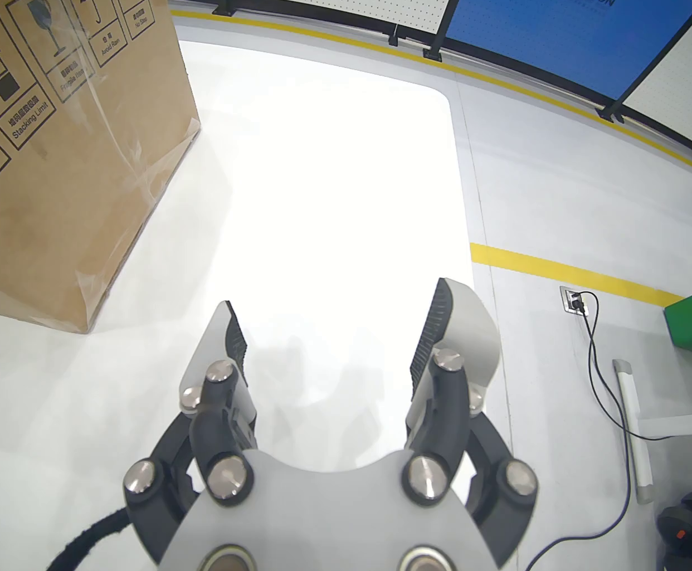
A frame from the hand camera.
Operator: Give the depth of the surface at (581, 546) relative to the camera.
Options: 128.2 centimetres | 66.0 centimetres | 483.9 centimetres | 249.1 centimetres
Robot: 66.0 centimetres
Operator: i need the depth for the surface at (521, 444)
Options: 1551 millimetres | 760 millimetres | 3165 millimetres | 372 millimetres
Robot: 760 millimetres
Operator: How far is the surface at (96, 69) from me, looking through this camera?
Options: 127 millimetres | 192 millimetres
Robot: 127 millimetres
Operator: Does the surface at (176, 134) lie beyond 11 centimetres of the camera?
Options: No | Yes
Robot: Yes
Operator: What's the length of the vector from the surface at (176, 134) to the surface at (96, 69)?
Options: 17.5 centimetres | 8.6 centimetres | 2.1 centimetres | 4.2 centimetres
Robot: 8.6 centimetres
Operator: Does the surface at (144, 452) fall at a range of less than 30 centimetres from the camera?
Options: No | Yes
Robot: Yes
